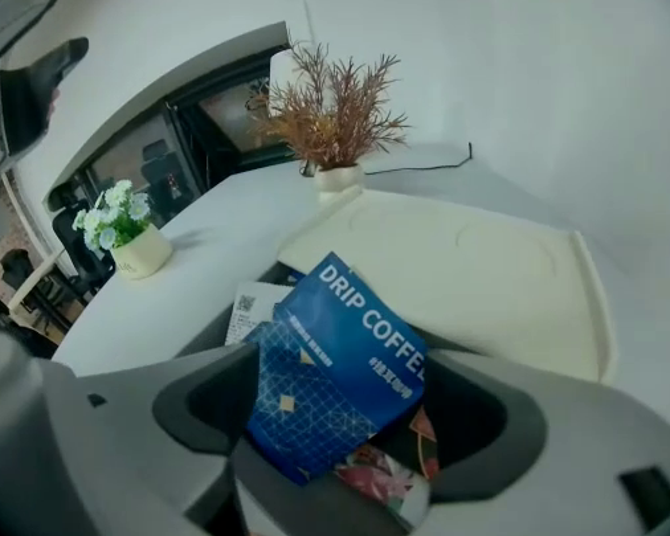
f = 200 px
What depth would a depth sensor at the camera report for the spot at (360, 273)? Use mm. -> 139 mm
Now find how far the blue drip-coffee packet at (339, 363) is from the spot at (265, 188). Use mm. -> 580 mm
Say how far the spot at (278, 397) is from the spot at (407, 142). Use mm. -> 951 mm
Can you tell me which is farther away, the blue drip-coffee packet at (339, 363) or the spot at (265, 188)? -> The spot at (265, 188)
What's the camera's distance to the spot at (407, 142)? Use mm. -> 739 mm
